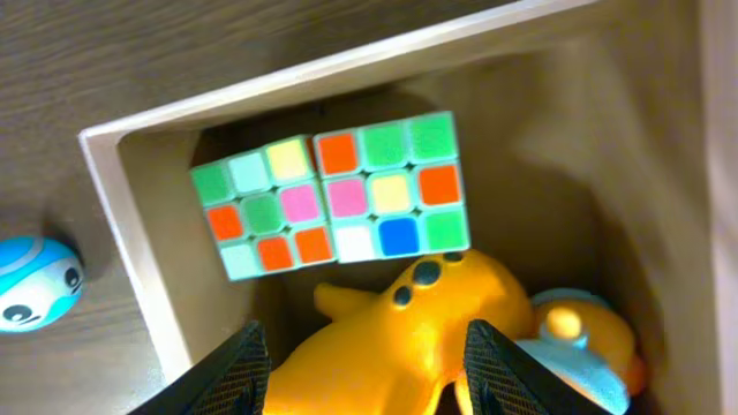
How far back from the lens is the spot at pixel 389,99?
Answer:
approx. 7.9 in
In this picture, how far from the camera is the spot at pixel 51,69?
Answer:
approx. 9.3 in
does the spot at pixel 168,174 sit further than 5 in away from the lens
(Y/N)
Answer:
Y
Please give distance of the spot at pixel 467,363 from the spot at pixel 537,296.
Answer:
approx. 4.5 in
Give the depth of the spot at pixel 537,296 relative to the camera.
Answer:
approx. 7.6 in
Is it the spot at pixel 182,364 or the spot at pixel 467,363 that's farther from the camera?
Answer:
the spot at pixel 182,364
